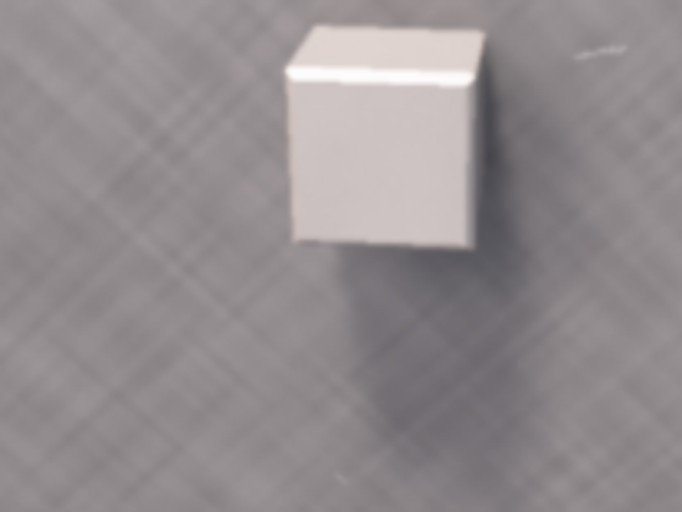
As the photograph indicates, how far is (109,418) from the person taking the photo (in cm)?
27.7

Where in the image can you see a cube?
(388, 136)

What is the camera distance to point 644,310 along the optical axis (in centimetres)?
25.3

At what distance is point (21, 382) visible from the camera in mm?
277

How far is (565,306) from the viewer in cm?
25.5

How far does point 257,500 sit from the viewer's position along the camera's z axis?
280 mm
